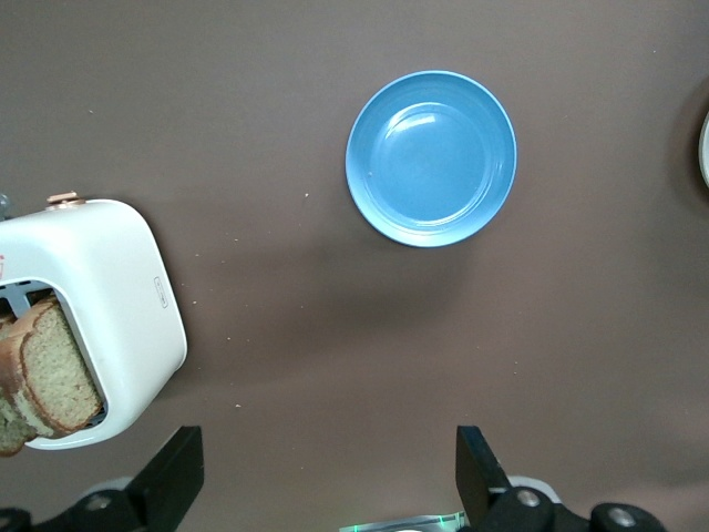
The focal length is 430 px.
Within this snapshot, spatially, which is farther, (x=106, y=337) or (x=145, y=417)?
(x=145, y=417)

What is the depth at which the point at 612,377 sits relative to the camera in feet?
2.002

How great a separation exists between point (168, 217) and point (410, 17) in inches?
14.28

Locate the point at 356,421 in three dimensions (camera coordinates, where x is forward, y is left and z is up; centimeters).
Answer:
(61.0, 0.3, -21.4)

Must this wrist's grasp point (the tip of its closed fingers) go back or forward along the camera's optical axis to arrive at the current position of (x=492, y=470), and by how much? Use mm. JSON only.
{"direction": "back", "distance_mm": 47}

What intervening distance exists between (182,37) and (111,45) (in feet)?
0.255

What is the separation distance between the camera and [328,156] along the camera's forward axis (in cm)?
50.9

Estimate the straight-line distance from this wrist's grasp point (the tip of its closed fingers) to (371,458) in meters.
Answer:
0.511

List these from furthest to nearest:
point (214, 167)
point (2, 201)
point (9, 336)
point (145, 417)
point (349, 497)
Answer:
point (349, 497), point (145, 417), point (214, 167), point (2, 201), point (9, 336)

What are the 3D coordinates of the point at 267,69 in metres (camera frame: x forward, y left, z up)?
(0.480, 0.102, 0.226)

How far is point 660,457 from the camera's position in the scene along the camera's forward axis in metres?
0.651

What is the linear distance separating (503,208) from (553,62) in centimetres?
17.5

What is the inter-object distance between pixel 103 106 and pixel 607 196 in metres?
0.613

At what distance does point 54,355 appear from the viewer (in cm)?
36.2

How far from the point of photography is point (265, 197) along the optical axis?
518 millimetres

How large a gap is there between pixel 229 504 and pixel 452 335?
41.8 cm

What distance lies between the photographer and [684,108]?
20.21 inches

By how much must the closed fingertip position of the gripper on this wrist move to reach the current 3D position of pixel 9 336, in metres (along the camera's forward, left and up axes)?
(0.172, 0.265, 0.011)

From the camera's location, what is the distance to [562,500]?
0.665 meters

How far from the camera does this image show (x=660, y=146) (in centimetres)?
52.5

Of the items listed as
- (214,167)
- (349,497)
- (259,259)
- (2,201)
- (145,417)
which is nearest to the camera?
(2,201)

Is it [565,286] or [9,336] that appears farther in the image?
[565,286]

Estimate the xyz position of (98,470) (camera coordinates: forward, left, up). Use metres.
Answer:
(0.609, 0.373, -0.286)

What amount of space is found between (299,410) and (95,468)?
1.003 feet

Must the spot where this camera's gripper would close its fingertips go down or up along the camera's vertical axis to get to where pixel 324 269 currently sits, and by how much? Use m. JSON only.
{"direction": "up", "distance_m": 0.064}

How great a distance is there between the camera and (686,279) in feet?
1.887
